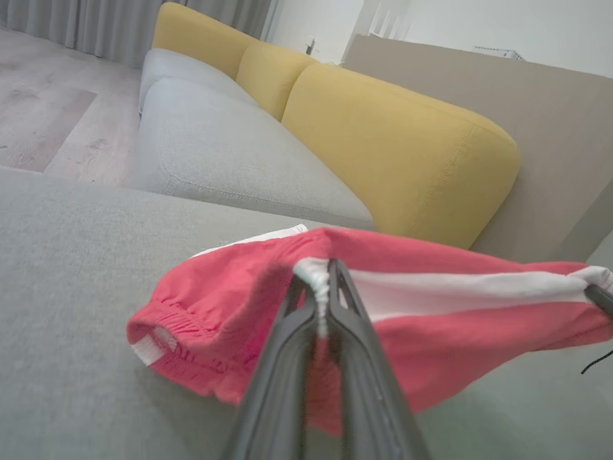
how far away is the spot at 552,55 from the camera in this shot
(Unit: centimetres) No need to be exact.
109 centimetres, roughly.
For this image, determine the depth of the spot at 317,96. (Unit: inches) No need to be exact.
The depth is 54 inches.
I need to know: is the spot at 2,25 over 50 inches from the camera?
Yes.
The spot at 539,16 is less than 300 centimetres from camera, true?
Yes.
